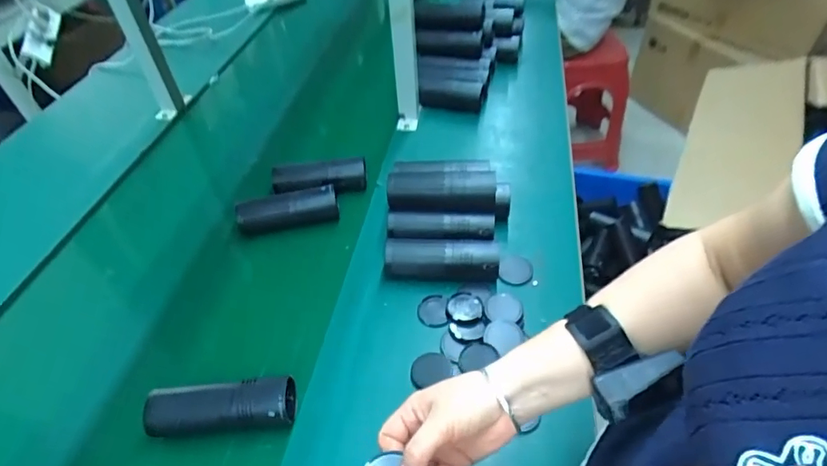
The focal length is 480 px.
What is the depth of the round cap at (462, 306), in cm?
65.2
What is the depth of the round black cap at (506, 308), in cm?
64.4
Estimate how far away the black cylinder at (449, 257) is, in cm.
69.5
